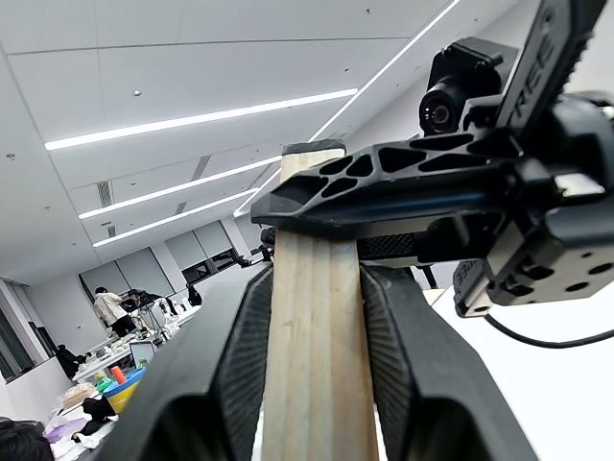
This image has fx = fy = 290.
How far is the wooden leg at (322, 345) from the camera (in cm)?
8.4
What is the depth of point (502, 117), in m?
0.11
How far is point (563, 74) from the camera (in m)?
0.09
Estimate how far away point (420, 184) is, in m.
0.10
